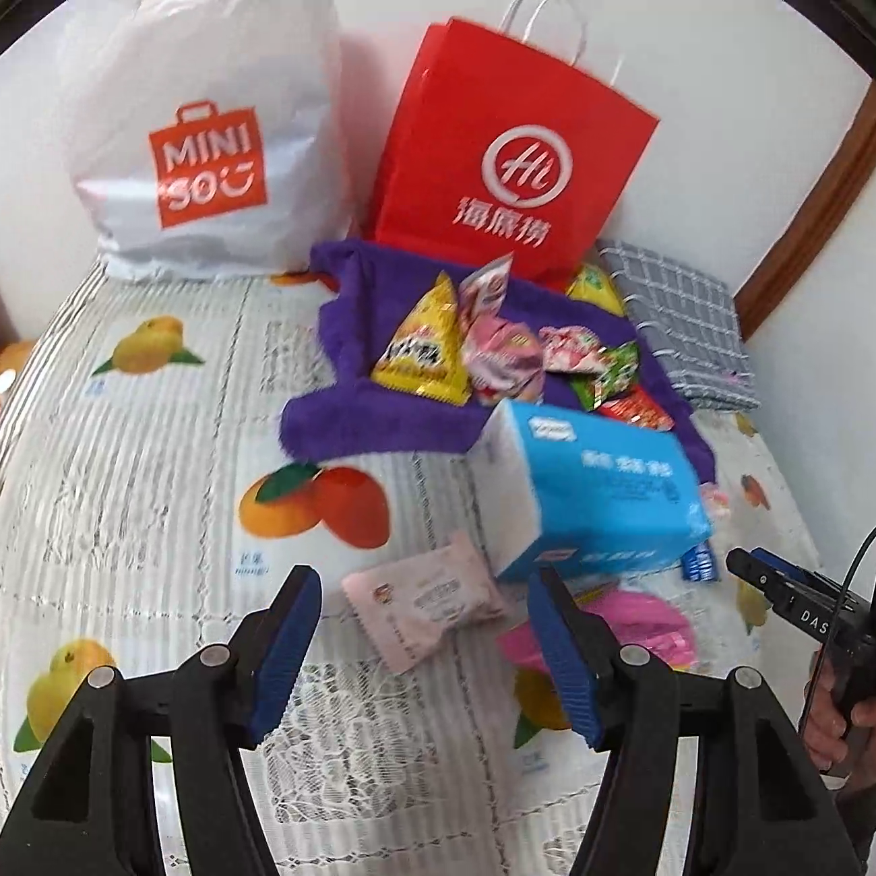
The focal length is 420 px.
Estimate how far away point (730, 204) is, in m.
0.414
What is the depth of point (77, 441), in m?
0.187
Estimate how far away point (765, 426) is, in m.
0.590
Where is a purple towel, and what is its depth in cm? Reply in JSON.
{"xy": [350, 418], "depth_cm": 22.5}
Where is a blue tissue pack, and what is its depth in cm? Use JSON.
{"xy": [590, 494], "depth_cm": 20.4}
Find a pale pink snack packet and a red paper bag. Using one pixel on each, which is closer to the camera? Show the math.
Pale pink snack packet: pixel (410, 600), depth ≈ 19.1 cm
Red paper bag: pixel (511, 150), depth ≈ 28.0 cm
Depths: 19.1 < 28.0
Closer to the camera: pale pink snack packet
